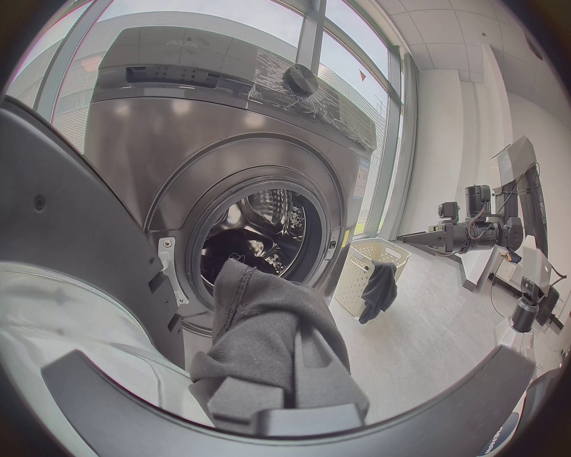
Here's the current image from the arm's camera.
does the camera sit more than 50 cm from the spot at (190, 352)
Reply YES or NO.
NO
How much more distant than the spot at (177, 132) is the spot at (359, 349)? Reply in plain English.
by 38.5 cm
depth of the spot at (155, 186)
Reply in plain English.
I'd estimate 15.3 cm.
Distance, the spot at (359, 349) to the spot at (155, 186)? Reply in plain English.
It's about 85.1 cm.
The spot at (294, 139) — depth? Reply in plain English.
Depth: 23.8 cm.
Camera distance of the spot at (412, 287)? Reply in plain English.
97.7 cm from the camera.
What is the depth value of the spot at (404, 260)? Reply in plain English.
The camera is 75.9 cm from the spot at (404, 260).
